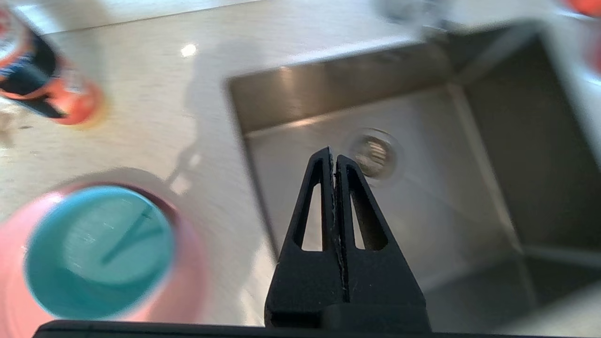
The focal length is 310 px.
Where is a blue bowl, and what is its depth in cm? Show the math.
Position in the image: (99, 259)
Edge pixels: (56, 207), (139, 301)
Size in the image = sqrt((139 - 56)^2 + (301 - 207)^2) = 125 px
Real size: about 11.5 cm
Distance = focal length * real size / size in the image = 310 * 11.5 / 125 = 28.5 cm
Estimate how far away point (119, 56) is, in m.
0.364
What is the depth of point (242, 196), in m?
0.348
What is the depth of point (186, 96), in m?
0.367
